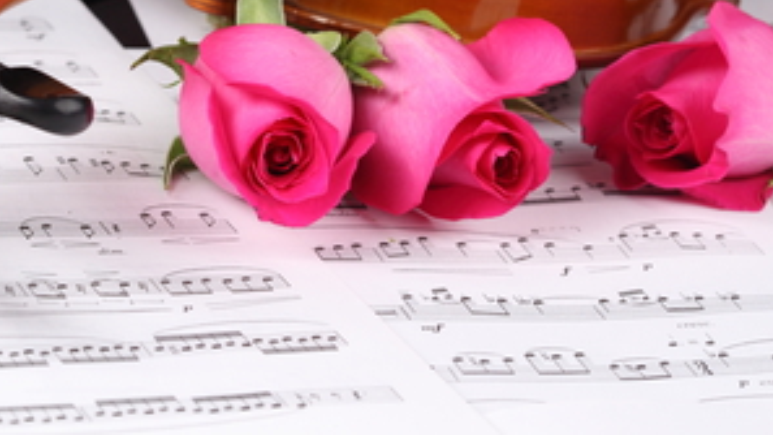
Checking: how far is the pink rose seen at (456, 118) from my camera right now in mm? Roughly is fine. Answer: 543 millimetres
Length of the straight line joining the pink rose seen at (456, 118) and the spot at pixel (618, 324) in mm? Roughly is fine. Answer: 60 millimetres
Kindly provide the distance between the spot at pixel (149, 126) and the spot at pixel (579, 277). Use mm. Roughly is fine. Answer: 114 millimetres
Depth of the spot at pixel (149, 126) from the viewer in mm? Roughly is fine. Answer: 602 millimetres
